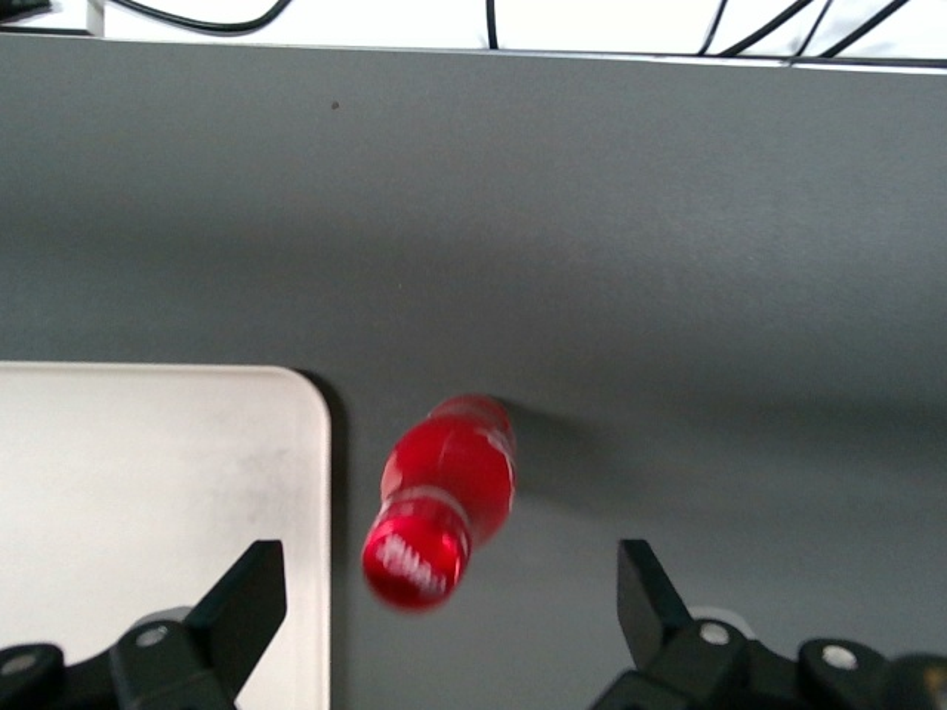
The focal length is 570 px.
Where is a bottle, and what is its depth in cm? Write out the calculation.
Position in the image: (449, 477)
Edges: (386, 460), (490, 538)
Apparent span = √((490 − 386)² + (538 − 460)²) = 130 px
Physical span ≈ 4.8 cm
Distance = focal length × physical span ÷ apparent span = 570 × 4.8 ÷ 130 = 21.0 cm
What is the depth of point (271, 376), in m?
0.329
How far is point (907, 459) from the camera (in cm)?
31.6
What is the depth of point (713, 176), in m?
0.319
